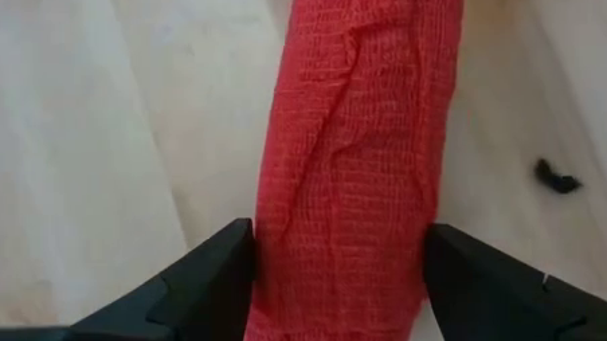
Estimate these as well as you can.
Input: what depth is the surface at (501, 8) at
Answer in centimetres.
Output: Roughly 12.8 centimetres.
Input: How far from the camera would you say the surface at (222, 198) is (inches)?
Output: Roughly 5.0 inches.
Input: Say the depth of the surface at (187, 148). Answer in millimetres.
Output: Roughly 129 millimetres.
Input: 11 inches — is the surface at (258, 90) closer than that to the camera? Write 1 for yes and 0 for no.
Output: 1
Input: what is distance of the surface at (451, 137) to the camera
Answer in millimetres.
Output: Roughly 127 millimetres.
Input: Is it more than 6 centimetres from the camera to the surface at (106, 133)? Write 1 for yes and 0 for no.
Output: 1
